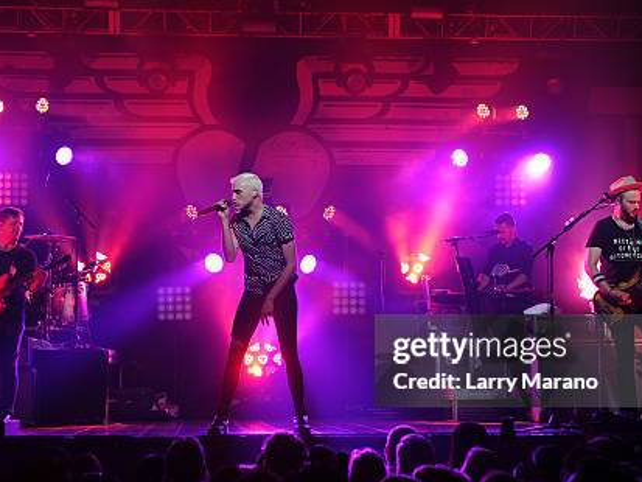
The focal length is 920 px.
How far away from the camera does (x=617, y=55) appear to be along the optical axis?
1427cm

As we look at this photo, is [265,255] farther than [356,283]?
No

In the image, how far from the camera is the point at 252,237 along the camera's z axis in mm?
7701

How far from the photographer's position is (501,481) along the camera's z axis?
12.6 ft

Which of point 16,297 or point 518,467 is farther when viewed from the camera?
point 16,297

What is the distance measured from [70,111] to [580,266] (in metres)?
8.77

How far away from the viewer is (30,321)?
10.5 m

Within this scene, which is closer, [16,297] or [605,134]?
[16,297]

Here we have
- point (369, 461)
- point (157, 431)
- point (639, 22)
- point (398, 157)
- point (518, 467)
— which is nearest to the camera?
point (369, 461)

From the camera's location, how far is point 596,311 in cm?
942

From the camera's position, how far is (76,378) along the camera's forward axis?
1008 centimetres

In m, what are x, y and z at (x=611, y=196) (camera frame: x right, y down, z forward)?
(2.85, -0.43, 9.11)

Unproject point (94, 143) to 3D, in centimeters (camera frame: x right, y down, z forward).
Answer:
(-374, -160, 1505)

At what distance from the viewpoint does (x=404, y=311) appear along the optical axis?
13.8m

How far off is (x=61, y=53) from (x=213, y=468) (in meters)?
7.77

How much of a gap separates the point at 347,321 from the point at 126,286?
3.42 meters

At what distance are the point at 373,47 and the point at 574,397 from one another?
5670 mm

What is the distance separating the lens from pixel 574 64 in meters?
14.2

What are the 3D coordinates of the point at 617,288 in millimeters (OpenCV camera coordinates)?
(2929, 469, 9164)

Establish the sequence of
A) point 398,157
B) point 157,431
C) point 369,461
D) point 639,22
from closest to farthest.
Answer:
point 369,461 < point 157,431 < point 639,22 < point 398,157

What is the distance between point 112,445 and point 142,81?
7.41m

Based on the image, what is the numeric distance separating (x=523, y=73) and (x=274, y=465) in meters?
9.82

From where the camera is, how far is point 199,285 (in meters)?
13.6
